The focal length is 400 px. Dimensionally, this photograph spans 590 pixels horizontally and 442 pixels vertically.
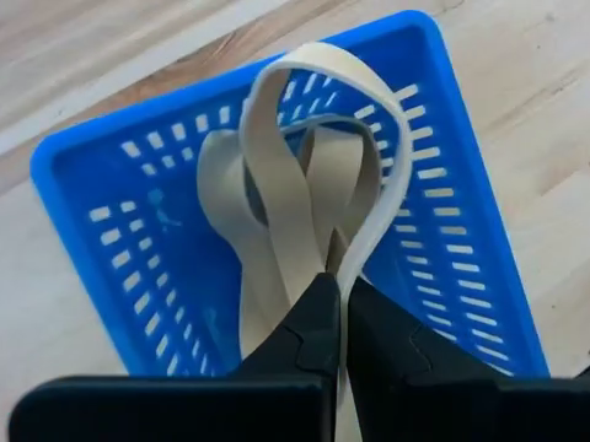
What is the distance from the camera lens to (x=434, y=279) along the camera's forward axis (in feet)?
0.516

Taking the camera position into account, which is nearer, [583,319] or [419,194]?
[419,194]

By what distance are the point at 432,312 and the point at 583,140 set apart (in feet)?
0.394

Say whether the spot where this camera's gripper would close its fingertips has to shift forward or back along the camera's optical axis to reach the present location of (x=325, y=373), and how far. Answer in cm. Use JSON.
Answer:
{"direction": "back", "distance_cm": 5.3}

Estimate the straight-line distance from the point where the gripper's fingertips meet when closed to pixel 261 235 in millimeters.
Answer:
37

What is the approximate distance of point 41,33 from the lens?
0.462 feet

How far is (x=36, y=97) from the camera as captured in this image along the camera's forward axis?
142 millimetres

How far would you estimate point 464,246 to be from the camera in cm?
13.4

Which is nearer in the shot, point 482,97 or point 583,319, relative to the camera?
point 482,97

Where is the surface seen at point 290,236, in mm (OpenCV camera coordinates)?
(-1, 5, 130)

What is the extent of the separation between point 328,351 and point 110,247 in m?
0.074

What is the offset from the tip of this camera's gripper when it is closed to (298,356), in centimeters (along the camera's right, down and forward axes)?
(-1.0, 0.1, -4.8)

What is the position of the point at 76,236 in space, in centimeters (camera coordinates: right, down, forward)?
(-5.2, 0.4, 9.5)

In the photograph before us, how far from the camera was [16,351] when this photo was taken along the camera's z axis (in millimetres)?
146

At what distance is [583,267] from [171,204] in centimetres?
20.4

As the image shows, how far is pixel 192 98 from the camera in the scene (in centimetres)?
9.9

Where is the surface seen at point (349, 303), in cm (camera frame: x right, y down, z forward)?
(1.2, 1.8, 8.5)

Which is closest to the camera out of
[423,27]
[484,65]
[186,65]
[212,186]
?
[423,27]

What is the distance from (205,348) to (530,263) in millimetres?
159

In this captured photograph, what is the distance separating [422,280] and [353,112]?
74 millimetres

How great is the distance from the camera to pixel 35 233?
0.145 m

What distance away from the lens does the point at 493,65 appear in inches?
7.17

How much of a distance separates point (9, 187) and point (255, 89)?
10.2 cm

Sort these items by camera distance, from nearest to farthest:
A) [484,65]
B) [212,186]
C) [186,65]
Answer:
[212,186] < [186,65] < [484,65]

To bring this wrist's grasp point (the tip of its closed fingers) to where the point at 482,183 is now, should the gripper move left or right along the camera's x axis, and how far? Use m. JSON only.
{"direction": "right", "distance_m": 0.045}

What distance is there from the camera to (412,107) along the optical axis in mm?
127

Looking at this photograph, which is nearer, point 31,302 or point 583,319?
point 31,302
